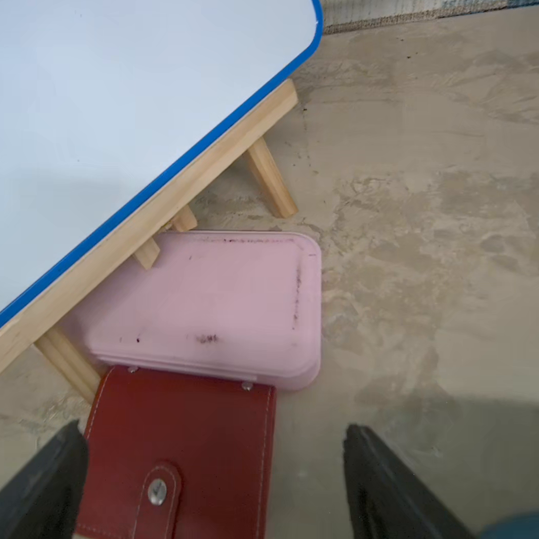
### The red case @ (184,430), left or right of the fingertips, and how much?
Left 1.9 cm

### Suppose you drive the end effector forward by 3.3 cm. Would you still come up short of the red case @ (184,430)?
Yes

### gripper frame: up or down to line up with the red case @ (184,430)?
Down

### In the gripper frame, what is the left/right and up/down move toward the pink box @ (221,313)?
Right 0.1 cm, down 3.6 cm

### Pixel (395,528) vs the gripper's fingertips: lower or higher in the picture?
Lower

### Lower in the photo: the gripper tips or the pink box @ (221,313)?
The gripper tips

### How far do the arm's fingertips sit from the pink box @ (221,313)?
10.9 cm

